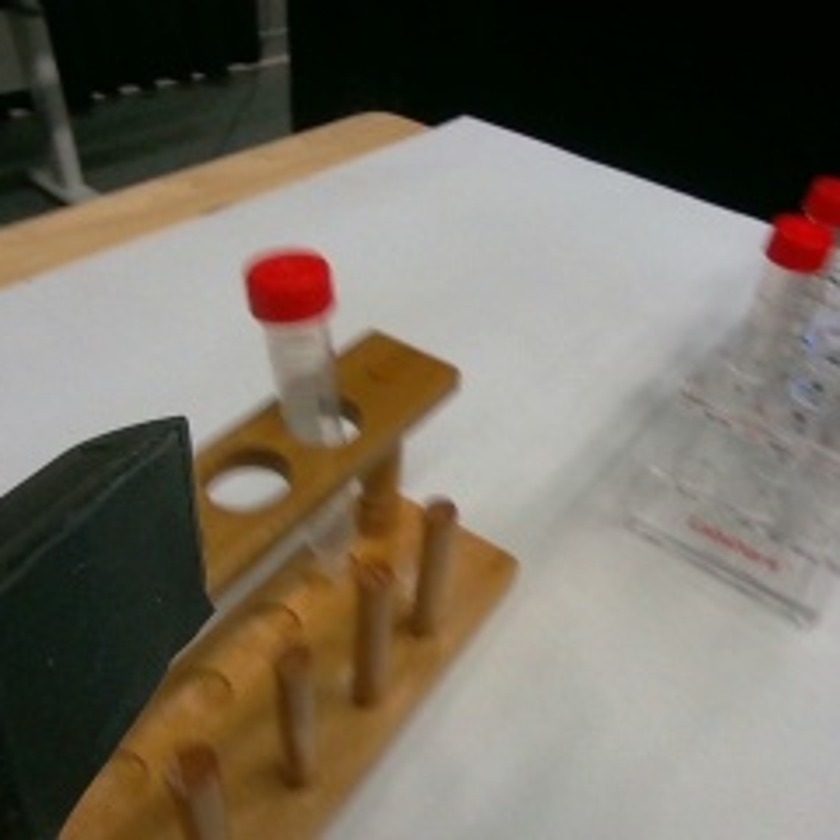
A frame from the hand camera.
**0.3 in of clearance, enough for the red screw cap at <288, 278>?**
no

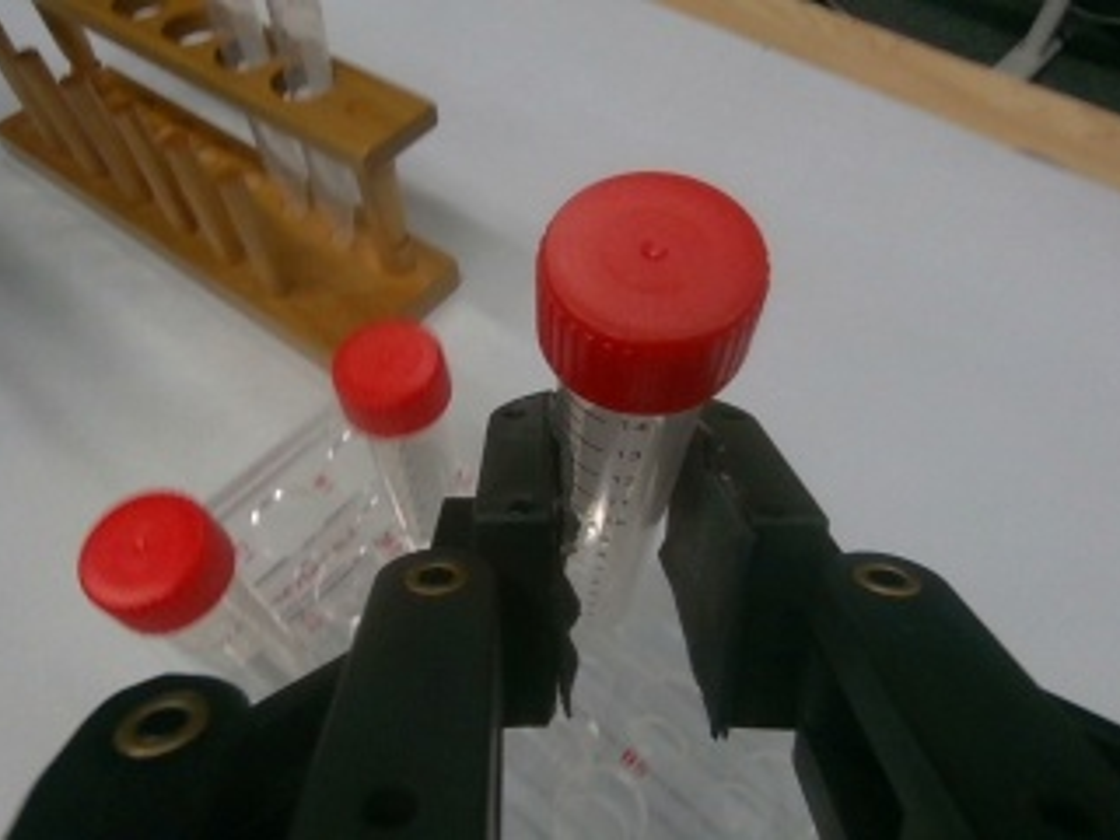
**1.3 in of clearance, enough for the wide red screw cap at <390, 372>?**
yes

